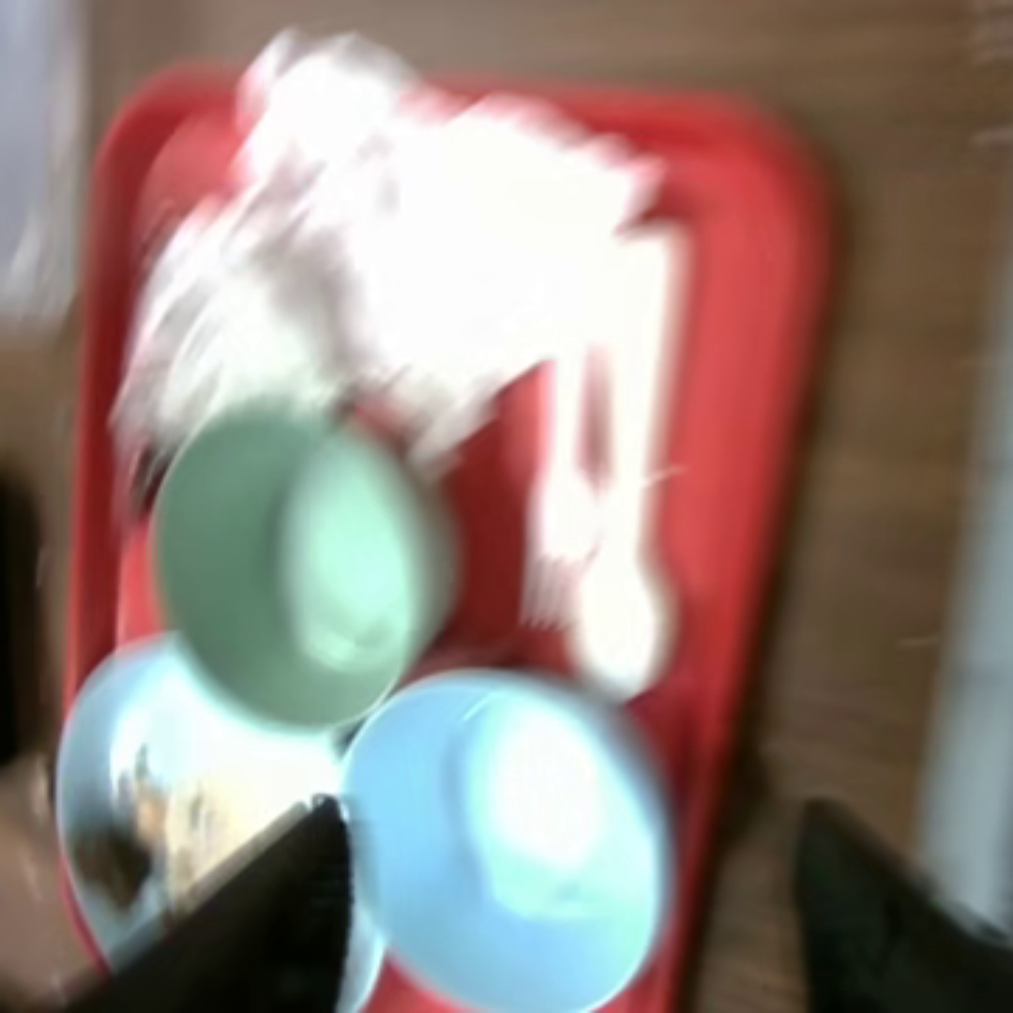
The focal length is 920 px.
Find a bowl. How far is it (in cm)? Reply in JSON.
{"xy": [302, 533], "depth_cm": 37.0}
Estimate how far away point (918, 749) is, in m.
0.284
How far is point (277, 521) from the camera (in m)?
0.368
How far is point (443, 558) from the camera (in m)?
0.328
